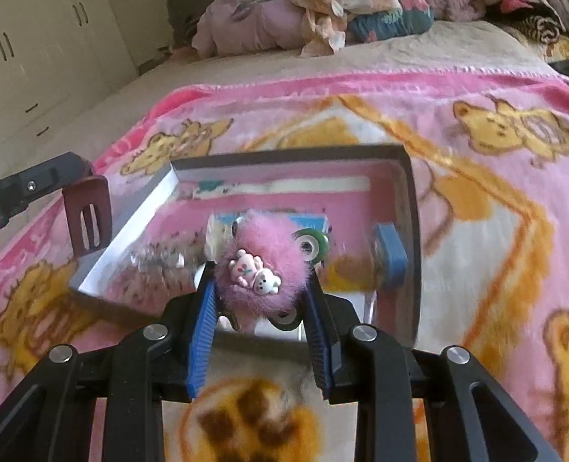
what depth is pixel (260,243) at 107 mm
I'm trying to figure out if pixel (281,165) or pixel (223,63) is closer to the camera. Which? pixel (281,165)
Is pixel (105,12) more in the foreground than pixel (101,132)? no
Tell me the distance from the viewpoint to pixel (317,394). 185 mm
